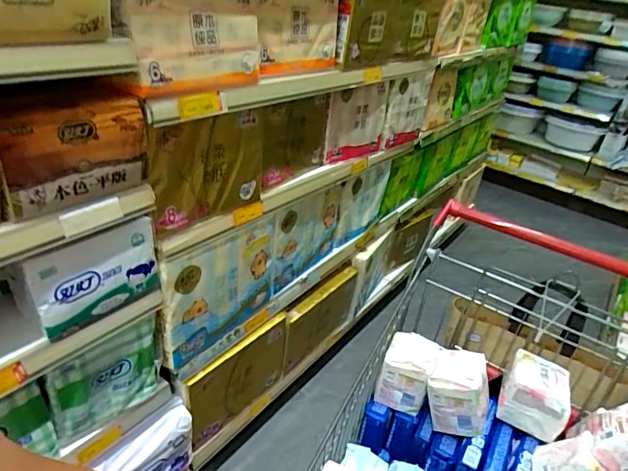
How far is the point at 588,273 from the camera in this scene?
219.4 centimetres

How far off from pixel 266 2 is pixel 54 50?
47.2 cm

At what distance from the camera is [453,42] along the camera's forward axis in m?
1.438

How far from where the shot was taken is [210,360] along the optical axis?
110.8 cm

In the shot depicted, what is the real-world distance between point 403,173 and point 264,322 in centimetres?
79.3

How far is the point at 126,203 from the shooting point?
2.493 feet

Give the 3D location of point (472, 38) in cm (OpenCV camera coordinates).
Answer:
(57.4, -71.2, 155.2)

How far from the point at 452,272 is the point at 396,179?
81.0 cm

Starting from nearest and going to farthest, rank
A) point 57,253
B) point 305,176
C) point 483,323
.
point 57,253 < point 483,323 < point 305,176

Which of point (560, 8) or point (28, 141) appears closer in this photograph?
point (28, 141)

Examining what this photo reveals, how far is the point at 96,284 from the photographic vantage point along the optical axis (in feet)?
2.550

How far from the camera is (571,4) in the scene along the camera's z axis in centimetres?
225.7

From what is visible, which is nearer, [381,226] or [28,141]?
[28,141]

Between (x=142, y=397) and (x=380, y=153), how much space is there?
0.987m

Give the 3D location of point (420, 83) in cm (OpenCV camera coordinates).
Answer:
(33.6, -48.1, 135.4)

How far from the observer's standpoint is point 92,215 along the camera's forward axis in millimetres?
715

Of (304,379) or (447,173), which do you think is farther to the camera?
(447,173)

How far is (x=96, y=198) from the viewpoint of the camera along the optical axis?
715 mm

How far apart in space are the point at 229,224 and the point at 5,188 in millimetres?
466

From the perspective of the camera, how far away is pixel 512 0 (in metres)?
1.643

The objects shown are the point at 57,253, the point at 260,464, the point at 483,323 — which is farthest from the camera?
the point at 260,464

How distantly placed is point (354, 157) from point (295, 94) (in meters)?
0.381

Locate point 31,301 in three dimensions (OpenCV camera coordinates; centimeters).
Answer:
(-47.1, 10.9, 71.2)
